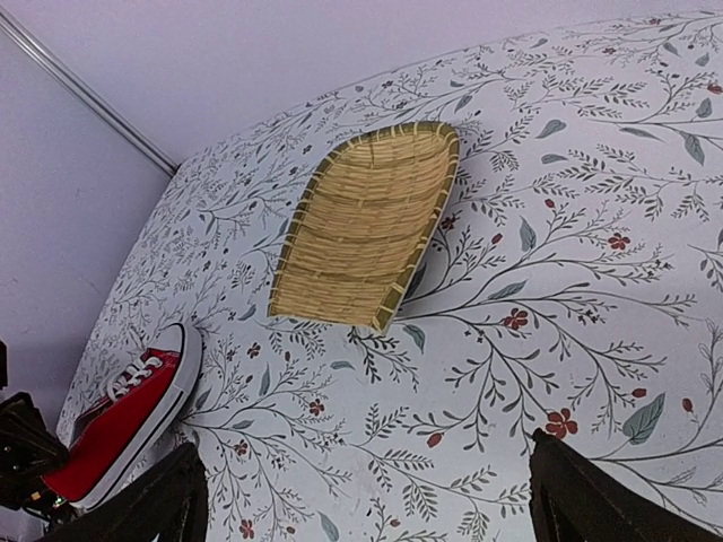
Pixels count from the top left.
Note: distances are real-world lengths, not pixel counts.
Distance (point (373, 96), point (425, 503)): 48.4 centimetres
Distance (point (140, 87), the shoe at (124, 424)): 69.1 centimetres
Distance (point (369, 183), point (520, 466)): 28.8 centimetres
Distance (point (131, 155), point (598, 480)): 103.1 centimetres
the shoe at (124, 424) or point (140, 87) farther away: point (140, 87)
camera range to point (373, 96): 50.0 centimetres
